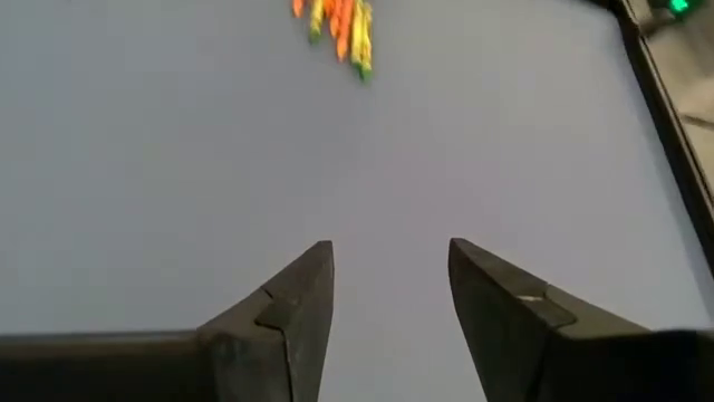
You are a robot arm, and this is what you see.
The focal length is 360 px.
Give the depth of the spot at pixel (468,164) relative to the camera.
1) 58.1 cm
2) 30.7 cm
3) 110.2 cm
4) 16.2 cm
-> 2
Camera-to-spot at pixel (321,337) range?
1) 8.8 cm
2) 13.7 cm
-> 1
Depth-wise, which is further back, the spot at pixel (666,168) or the spot at pixel (144,113)?
1) the spot at pixel (666,168)
2) the spot at pixel (144,113)
-> 1
Say which is nearer to the lens: the spot at pixel (324,325) or the spot at pixel (678,262).
1) the spot at pixel (324,325)
2) the spot at pixel (678,262)
-> 1
What's the distance to the spot at pixel (541,299) from the camera position?
1) 6.8 cm
2) 3.4 cm
-> 1
Taking depth into account, what's the distance between the spot at pixel (468,164) and the spot at pixel (324,325)?
1) 12.0 cm
2) 24.9 cm
3) 107.5 cm
4) 51.7 cm
-> 2
how far between the spot at pixel (321,337) and the spot at pixel (678,262)
1) 60.6 cm
2) 27.8 cm
3) 41.0 cm
-> 3
